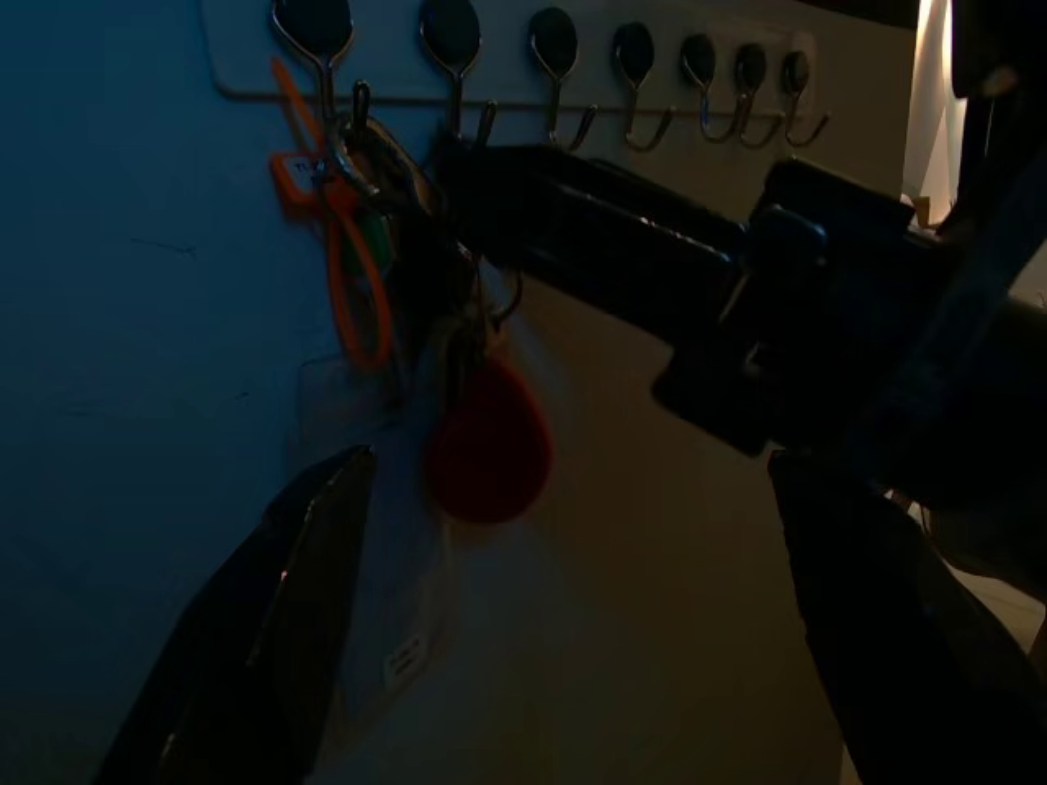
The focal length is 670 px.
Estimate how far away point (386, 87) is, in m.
0.158
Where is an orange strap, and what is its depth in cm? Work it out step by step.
Location: (339, 228)
Endpoints: (333, 184), (374, 369)
Size in pixels = sqrt((374 - 333)^2 + (369 - 184)^2) = 189 px
True size: about 4.6 cm
Distance = focal length * true size / size in pixels = 670 * 4.6 / 189 = 16.3 cm
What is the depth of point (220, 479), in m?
0.149
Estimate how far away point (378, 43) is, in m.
0.154
